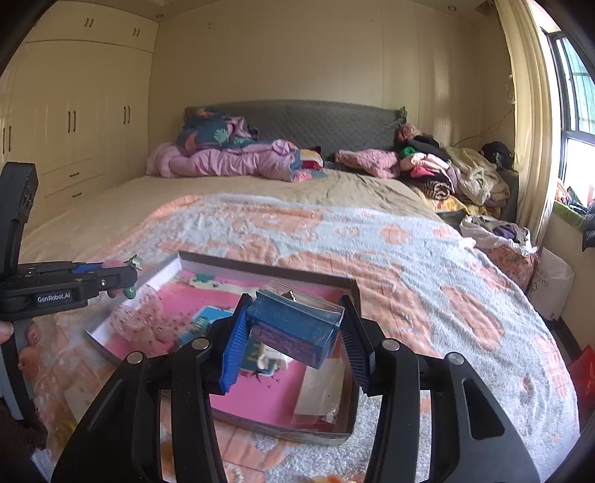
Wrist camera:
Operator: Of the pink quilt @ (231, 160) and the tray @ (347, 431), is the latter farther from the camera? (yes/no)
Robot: No
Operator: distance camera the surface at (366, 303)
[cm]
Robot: 32.1
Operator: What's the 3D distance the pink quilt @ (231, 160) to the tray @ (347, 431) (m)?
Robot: 1.387
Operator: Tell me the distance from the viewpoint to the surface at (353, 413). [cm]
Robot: 13.8
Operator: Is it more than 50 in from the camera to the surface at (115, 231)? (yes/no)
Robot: No
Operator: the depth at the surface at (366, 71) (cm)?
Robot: 165.4
